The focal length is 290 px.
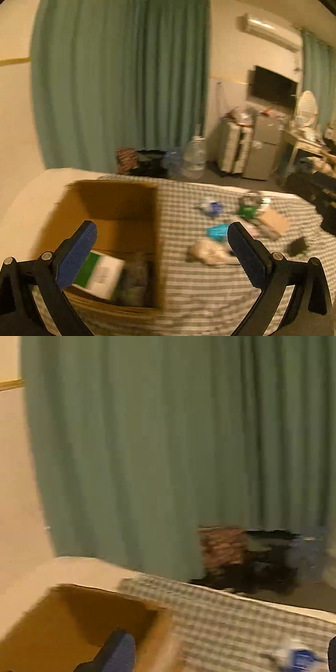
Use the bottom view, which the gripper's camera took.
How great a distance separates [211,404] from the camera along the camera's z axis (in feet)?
5.57

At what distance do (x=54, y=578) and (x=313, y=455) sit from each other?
178.3cm

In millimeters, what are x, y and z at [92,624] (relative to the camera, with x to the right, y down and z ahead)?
(-144, 205, 477)

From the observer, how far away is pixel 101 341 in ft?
3.27

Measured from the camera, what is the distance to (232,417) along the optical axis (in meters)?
1.91

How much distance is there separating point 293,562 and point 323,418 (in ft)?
3.36

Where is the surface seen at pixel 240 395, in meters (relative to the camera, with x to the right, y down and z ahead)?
(0.482, -0.791, 1.946)

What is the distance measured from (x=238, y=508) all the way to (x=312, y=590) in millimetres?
833

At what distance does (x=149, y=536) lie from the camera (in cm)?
129.8

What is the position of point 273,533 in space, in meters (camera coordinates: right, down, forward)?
(0.818, 0.221, 2.144)

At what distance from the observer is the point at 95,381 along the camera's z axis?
3.290ft

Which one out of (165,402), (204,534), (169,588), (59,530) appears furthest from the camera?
(204,534)

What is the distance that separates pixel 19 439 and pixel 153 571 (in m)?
0.84

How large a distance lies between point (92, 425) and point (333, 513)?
167.9cm

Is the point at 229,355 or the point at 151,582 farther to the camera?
the point at 229,355

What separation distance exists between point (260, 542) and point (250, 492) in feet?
1.27

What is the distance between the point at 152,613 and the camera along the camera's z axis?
1.294 feet

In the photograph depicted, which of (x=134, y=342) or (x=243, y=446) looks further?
(x=243, y=446)

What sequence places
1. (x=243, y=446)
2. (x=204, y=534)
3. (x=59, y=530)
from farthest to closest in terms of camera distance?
(x=243, y=446), (x=204, y=534), (x=59, y=530)

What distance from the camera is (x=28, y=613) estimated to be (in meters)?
0.42

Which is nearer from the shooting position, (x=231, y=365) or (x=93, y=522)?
(x=93, y=522)

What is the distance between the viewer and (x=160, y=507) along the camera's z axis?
1351 millimetres

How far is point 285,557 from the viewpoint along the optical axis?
162.3cm
